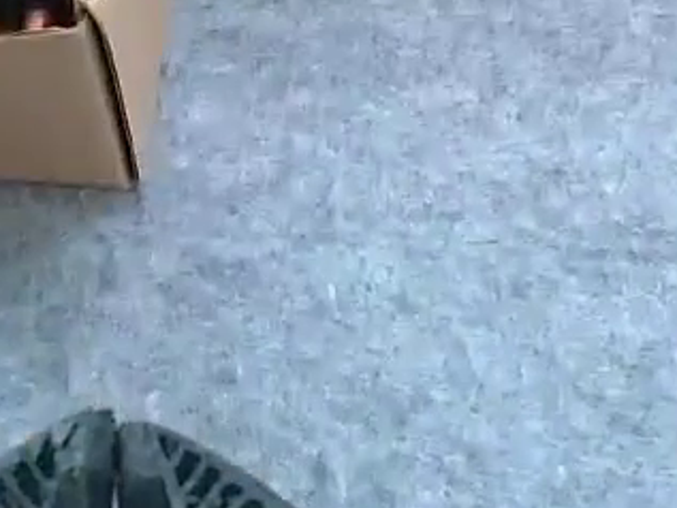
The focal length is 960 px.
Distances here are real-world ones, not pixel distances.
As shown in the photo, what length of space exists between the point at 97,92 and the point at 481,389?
0.339ft

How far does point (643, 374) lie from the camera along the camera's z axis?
0.214 m

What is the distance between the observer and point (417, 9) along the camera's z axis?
0.258 m

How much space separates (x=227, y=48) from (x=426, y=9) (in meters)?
0.053

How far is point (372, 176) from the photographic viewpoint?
9.26 inches

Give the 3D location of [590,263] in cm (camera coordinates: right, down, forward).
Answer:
(5.7, 0.2, 22.6)

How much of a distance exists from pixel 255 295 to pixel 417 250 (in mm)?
39

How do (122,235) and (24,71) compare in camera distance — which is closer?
(24,71)

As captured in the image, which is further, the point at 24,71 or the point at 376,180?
the point at 376,180

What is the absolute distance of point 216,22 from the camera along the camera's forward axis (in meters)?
0.257

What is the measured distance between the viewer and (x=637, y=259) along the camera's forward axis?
227mm

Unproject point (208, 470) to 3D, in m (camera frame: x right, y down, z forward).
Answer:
(-0.015, 0.026, 0.113)

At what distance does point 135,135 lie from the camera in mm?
219

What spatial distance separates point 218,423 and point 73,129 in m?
0.072

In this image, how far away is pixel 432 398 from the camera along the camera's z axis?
21.0cm

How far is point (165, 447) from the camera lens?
0.117m

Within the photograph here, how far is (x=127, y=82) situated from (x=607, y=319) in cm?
11.8

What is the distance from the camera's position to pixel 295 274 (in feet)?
0.731

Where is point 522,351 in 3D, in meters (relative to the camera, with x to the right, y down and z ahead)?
(0.040, 0.021, 0.216)

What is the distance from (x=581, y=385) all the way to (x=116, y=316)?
104 millimetres

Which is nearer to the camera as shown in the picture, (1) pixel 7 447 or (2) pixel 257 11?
(1) pixel 7 447
